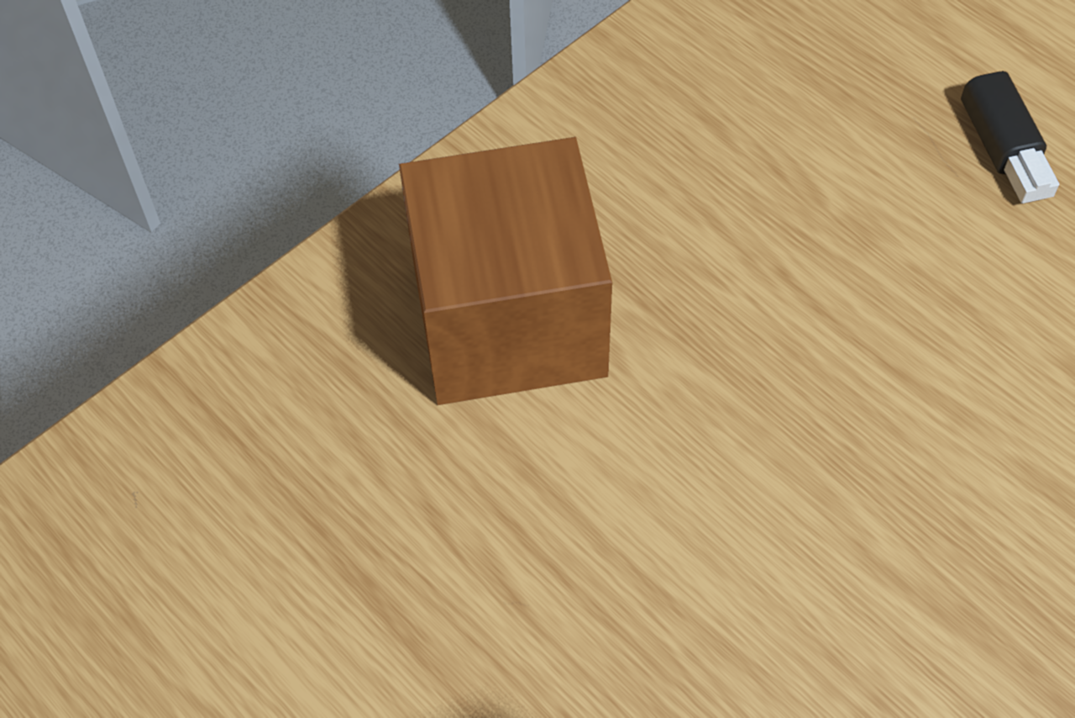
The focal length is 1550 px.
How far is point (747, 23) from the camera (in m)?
0.56
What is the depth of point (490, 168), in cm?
46.4
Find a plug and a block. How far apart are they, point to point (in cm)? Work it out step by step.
Plug: pixel (1009, 134), depth ~ 51.8 cm
Block: pixel (508, 269), depth ~ 44.5 cm
Difference in the image plane ~ 17.4 cm
Depth difference = 51.8 - 44.5 = 7.3 cm
Total distance = sqrt(difference in the image plane**2 + depth difference**2) = sqrt(17.4**2 + 7.3**2) = 18.9 cm
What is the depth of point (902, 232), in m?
0.52
